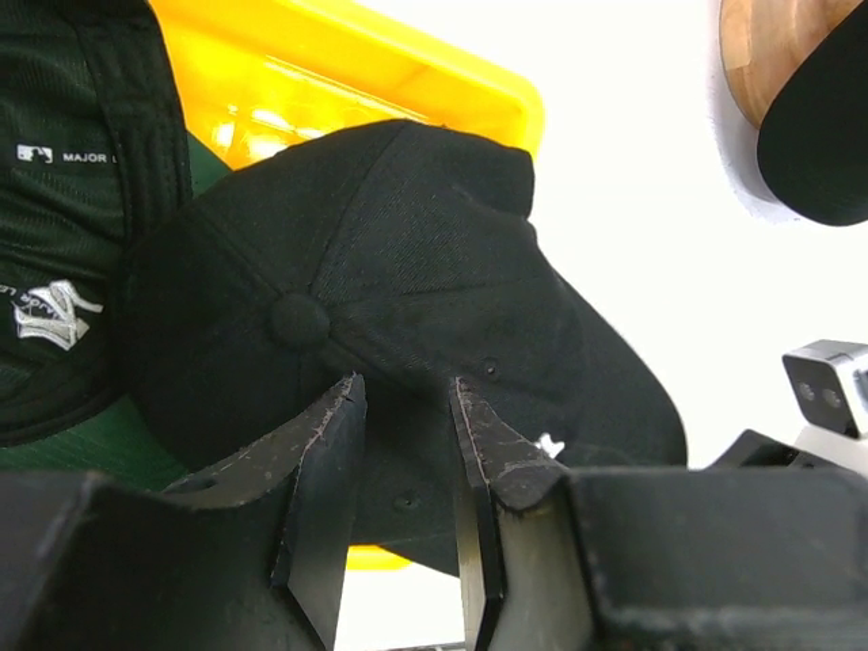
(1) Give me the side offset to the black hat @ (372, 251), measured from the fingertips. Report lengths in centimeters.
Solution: 1.1 centimeters left
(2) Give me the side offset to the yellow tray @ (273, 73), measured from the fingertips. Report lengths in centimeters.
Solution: 6.9 centimeters left
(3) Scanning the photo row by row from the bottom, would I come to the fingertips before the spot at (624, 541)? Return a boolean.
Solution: False
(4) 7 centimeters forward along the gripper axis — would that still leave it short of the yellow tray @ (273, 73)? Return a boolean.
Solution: True
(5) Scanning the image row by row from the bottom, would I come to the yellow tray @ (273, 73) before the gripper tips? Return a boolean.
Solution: False
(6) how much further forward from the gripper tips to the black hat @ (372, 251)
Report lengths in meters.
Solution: 0.040 meters
